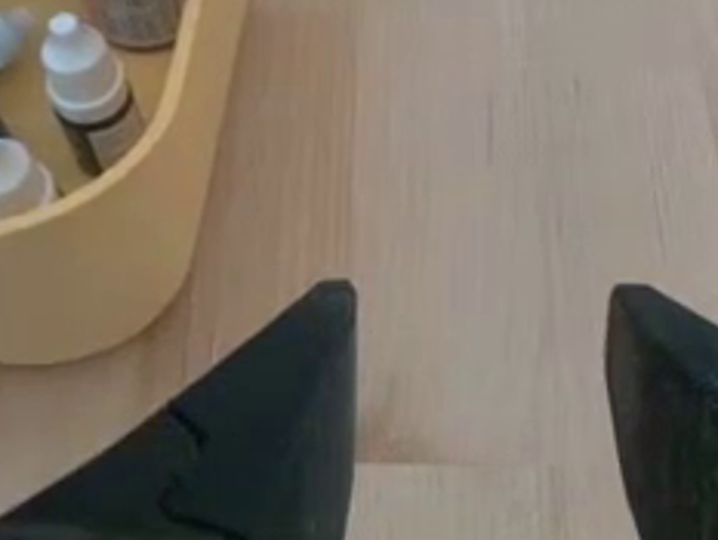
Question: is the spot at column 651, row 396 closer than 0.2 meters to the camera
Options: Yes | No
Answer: Yes

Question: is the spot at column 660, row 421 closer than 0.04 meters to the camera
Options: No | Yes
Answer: No

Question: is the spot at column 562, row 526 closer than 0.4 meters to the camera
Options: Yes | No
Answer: Yes

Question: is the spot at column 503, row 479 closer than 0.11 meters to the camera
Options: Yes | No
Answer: No

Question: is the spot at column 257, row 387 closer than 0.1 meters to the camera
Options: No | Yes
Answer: Yes

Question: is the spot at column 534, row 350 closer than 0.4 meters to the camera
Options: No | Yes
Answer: Yes

